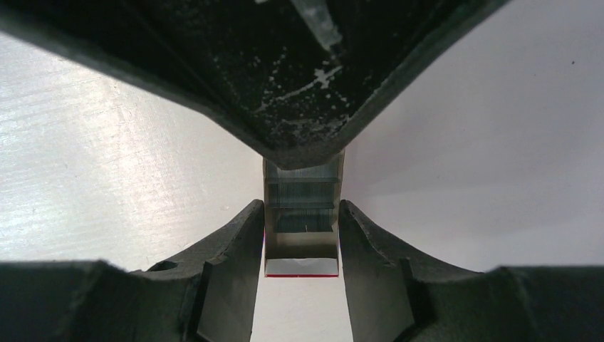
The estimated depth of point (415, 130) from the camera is 5.9 in.
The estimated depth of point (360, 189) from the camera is 6.3 in.
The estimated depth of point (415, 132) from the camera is 5.9 in.
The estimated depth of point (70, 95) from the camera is 5.2 in.
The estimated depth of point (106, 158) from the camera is 5.7 in.
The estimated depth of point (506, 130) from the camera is 6.0 in.
